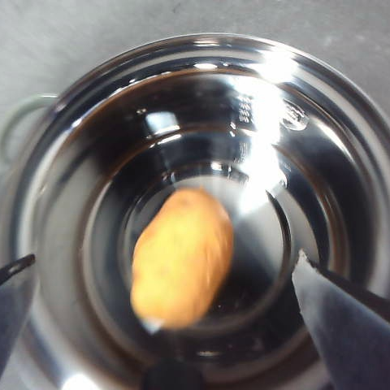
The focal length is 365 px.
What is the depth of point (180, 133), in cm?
27.5
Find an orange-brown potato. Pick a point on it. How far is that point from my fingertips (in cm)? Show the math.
Where the fingertips would meet: at (167, 264), depth ≈ 13.4 cm
Orange-brown potato: at (181, 256), depth ≈ 22.5 cm
Forward = object depth - fingertip depth = 22.5 - 13.4 = 9.1 cm
Right of the fingertips ≈ 0.9 cm
Down from the fingertips ≈ 1.3 cm
Distance = √(forward² + right² + down²) = √(9.1² + 0.9² + 1.3²) = 9.2 cm
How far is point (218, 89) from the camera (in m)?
0.24
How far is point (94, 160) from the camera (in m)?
0.25
